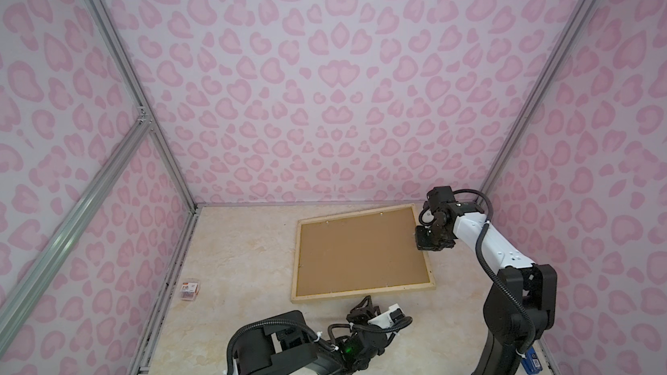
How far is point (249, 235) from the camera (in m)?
1.132
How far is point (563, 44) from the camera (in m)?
0.794
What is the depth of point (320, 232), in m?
1.127
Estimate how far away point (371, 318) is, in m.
0.784
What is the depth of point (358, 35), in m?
0.817
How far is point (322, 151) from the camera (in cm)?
108.1
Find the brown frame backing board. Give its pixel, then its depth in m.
(378, 250), 1.067 m
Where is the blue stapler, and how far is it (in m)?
(531, 364), 0.804 m
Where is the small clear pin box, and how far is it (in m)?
(189, 291), 0.967 m
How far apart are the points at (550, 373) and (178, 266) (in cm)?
119.4
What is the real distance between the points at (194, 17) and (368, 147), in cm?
63.6
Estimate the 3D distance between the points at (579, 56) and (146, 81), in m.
1.192
